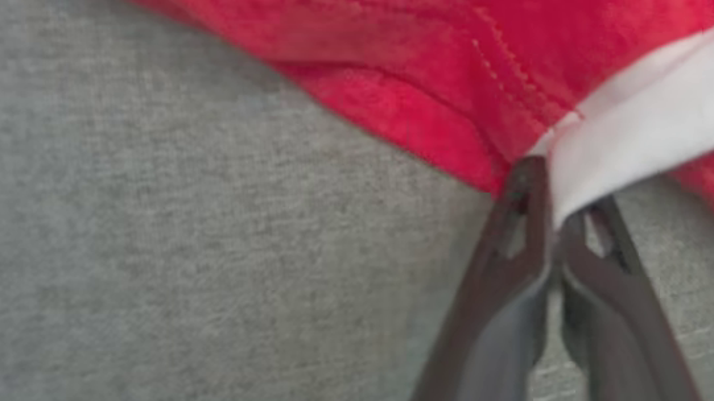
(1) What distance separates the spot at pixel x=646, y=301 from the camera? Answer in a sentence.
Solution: From the lens, the spot at pixel x=646, y=301 is about 71 mm away.
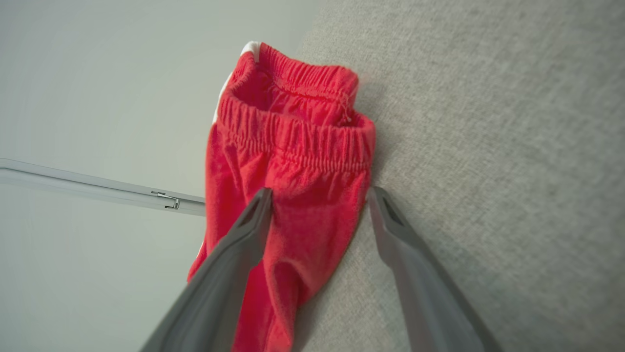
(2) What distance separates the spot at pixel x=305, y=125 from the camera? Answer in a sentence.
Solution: From the lens, the spot at pixel x=305, y=125 is about 99 mm away.
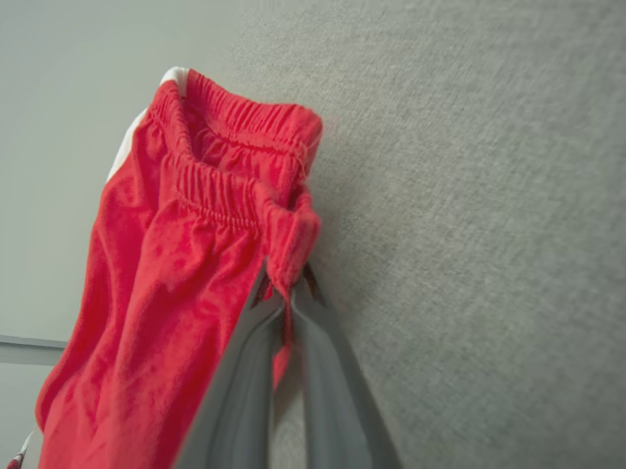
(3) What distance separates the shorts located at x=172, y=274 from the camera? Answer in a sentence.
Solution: From the lens, the shorts located at x=172, y=274 is about 116 mm away.
